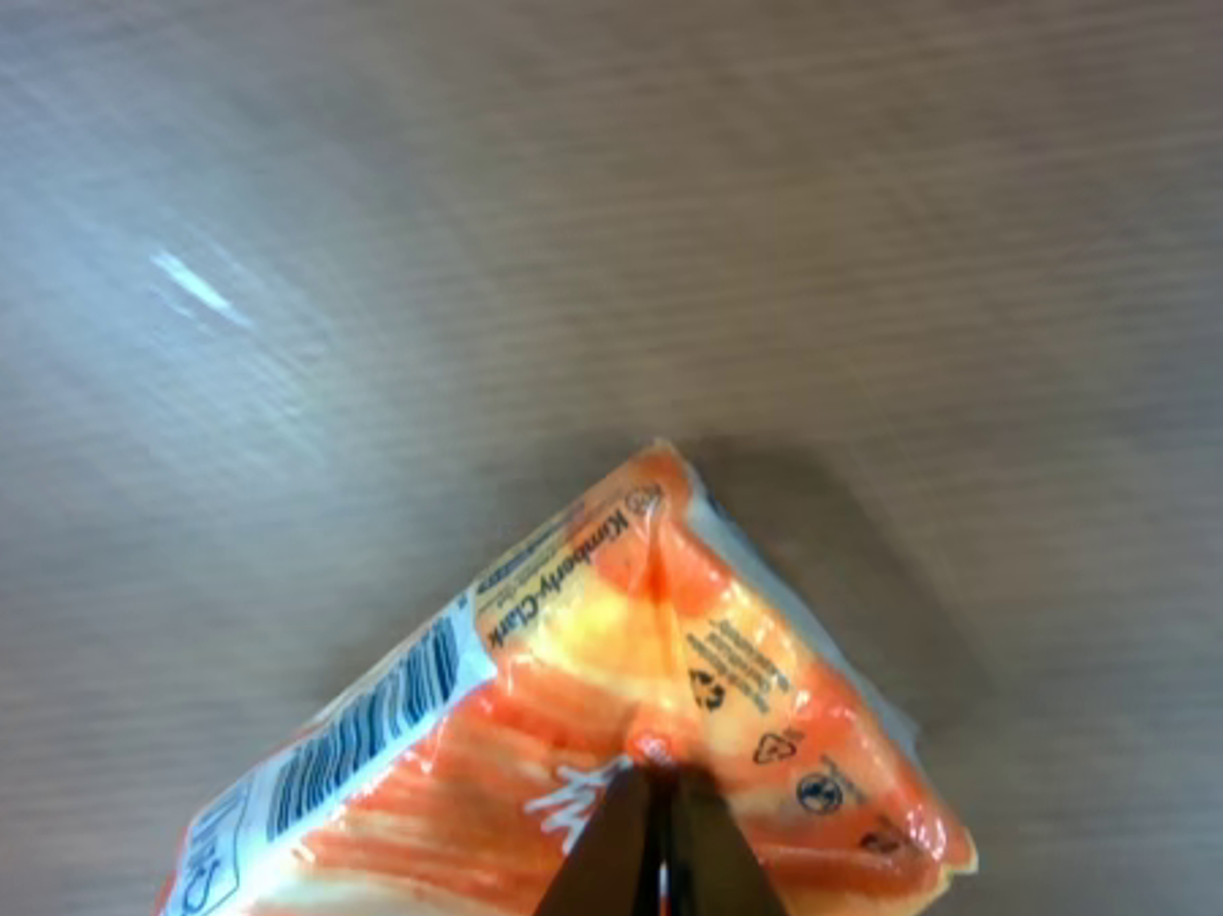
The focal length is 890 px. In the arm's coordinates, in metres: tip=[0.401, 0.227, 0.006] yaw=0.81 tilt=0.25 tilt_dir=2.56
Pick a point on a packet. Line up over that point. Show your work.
Packet: at (626, 650)
Where the gripper would land: (668, 735)
Error right in the picture: about -0.003 m
Error up in the picture: about 0.021 m
Picture right, in the arm's axes = (cos(yaw), sin(yaw)) = (cos(0.81), sin(0.81)) = (0.689, 0.724)
Picture up, in the arm's axes = (-sin(yaw), cos(yaw)) = (-0.724, 0.689)
Move = error right * picture right + error up * picture up = -0.003 * (0.689, 0.724) + 0.021 * (-0.724, 0.689) = (-0.017, 0.012) m
New position = tip + move = (0.401, 0.227) + (-0.017, 0.012) = (0.384, 0.239) m
Distance to move = sqrt((-0.017)^2 + 0.012^2) = 0.021 m
Lined up to begin with (within 0.02 m)? 0.021 >= 0.02, so no
